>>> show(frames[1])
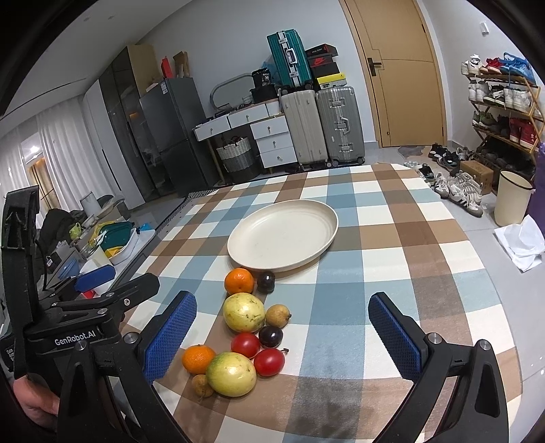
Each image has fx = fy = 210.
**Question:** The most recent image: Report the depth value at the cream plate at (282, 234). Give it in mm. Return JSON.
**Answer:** {"value_mm": 385}

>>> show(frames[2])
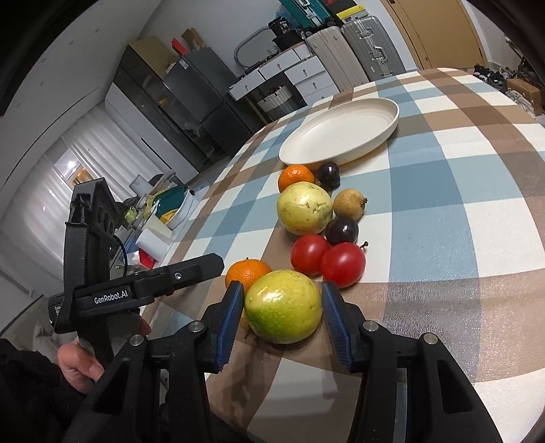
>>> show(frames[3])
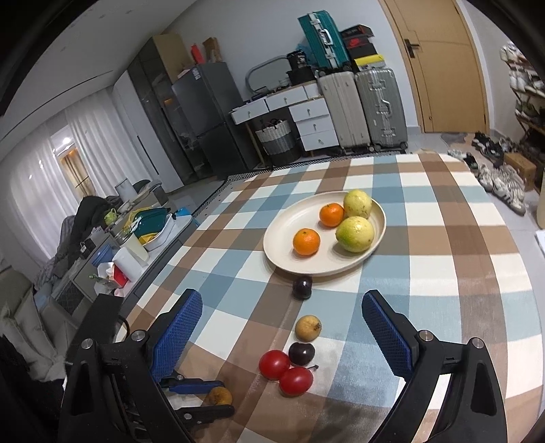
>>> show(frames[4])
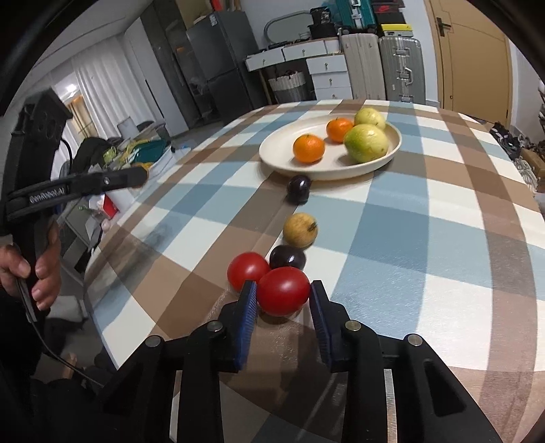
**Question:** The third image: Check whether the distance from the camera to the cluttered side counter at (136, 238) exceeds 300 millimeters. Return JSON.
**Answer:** {"value": true}

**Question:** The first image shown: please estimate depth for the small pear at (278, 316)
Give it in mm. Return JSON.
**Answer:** {"value_mm": 224}

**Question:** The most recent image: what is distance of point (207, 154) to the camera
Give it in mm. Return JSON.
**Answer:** {"value_mm": 413}

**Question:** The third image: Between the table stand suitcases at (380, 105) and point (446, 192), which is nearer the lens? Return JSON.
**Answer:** {"value": "point (446, 192)"}

